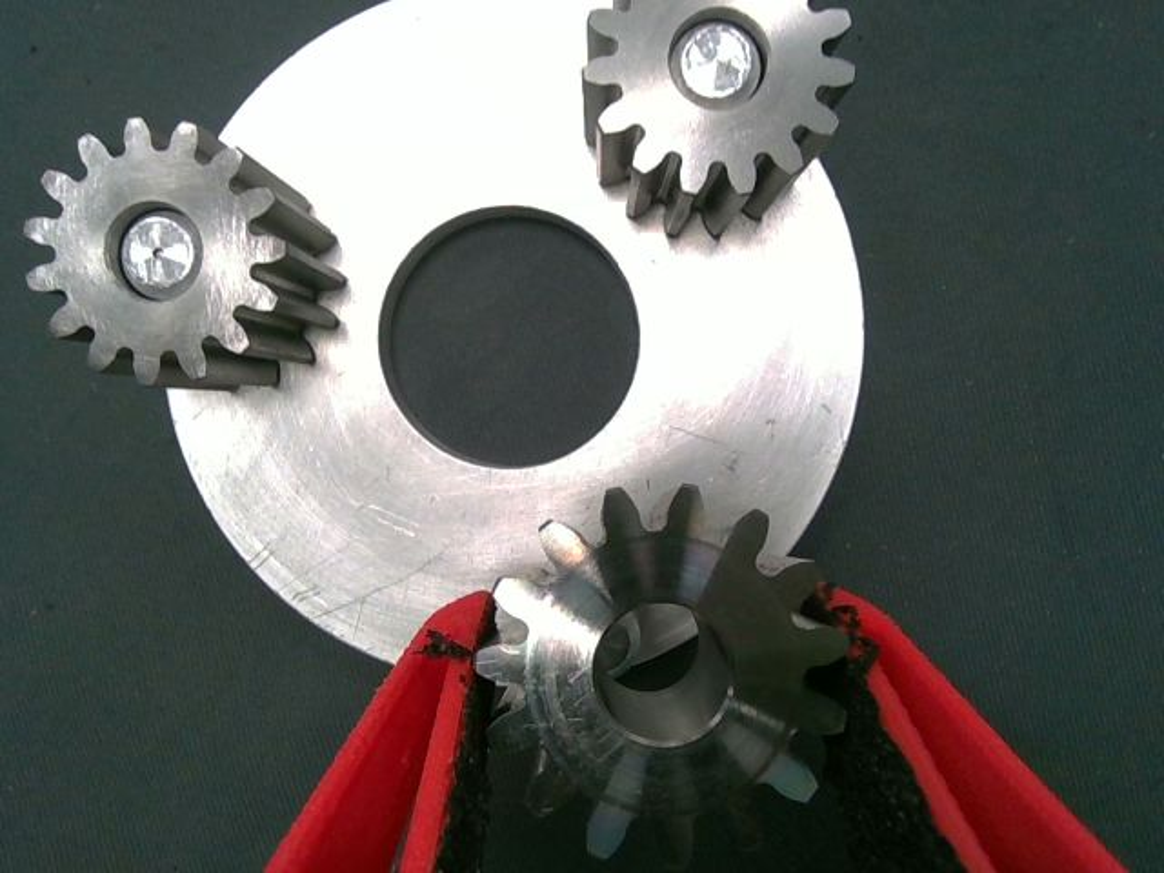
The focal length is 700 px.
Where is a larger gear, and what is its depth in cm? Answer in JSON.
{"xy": [661, 750], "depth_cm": 7.5}
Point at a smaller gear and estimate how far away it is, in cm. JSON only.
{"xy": [191, 277], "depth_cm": 11.4}
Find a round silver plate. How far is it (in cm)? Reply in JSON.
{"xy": [426, 113], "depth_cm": 13.8}
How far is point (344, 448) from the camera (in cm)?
14.0
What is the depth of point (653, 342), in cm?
13.9
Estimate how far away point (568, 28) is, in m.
0.14
